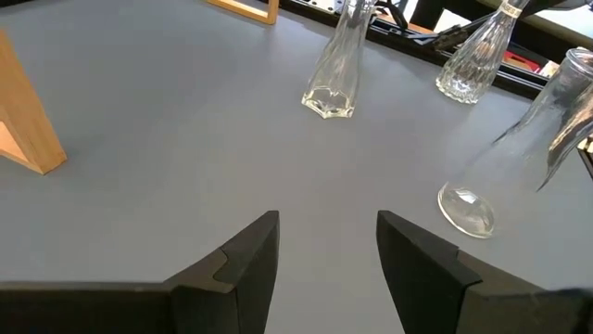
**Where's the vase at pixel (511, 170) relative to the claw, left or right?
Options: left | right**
right

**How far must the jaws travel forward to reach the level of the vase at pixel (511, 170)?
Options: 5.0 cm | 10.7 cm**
10.7 cm

